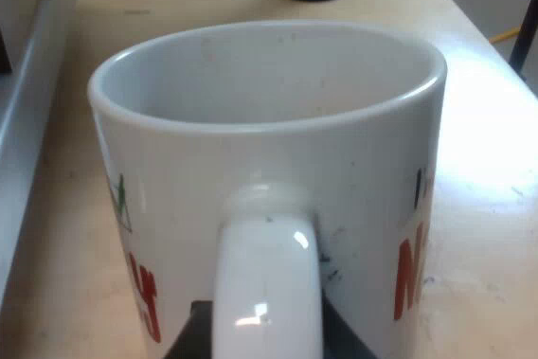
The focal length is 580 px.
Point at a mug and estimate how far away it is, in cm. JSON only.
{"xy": [270, 141], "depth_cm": 10.8}
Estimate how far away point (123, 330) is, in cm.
20.5
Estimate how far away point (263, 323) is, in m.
0.086
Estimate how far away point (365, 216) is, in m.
0.125
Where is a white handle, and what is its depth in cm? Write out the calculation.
Position in the image: (265, 293)
Edge pixels: (212, 320), (321, 320)
Size in pixels = 321 - 212 = 109 px
Actual size ≈ 1.7 cm
Distance from the camera = focal length · actual size / size in pixels = 580 · 1.7 / 109 = 9.0 cm
